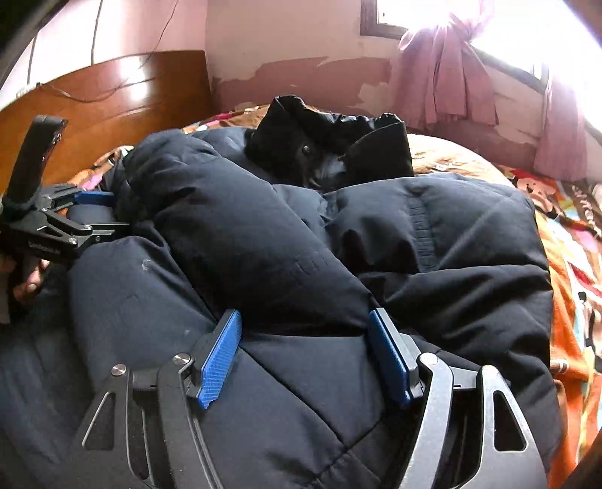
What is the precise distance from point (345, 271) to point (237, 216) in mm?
65

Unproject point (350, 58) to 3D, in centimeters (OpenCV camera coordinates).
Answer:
(21.6, -87.6, 74.4)

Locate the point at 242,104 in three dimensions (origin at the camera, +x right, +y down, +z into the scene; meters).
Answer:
(-0.345, -0.854, 1.097)

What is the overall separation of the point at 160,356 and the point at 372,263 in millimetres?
123

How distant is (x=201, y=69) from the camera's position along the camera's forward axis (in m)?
0.92

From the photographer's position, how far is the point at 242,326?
115 millimetres

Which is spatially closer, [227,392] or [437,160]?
[227,392]

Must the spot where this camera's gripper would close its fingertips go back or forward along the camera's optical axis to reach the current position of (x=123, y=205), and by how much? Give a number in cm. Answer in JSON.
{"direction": "forward", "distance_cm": 4.0}

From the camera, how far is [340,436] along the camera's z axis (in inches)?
2.70

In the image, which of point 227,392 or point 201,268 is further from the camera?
point 201,268

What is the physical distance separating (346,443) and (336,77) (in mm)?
1176

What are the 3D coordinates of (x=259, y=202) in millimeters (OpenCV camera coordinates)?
(-25, -30, 131)

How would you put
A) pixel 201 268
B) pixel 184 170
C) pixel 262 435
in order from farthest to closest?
pixel 184 170, pixel 201 268, pixel 262 435

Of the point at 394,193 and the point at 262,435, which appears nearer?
the point at 262,435

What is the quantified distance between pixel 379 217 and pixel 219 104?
57.24 inches

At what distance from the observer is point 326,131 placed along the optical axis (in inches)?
11.06

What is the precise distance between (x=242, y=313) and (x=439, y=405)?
3.91 inches

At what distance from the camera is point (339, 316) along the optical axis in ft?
0.35

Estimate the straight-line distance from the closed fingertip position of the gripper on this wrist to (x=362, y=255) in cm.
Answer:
5.0

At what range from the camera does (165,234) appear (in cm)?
13.4

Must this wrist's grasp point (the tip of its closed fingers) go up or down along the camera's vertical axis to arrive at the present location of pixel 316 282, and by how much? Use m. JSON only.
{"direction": "up", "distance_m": 0.023}

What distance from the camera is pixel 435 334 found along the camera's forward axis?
3.98 inches

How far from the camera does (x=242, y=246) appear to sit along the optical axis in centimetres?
11.7

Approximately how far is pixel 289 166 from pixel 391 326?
0.787 ft

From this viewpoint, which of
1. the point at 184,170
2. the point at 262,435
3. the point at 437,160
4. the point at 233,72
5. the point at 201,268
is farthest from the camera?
the point at 233,72

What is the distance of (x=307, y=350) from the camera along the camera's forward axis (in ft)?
0.32

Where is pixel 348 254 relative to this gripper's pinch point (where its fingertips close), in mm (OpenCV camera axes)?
(27, -37, 10)
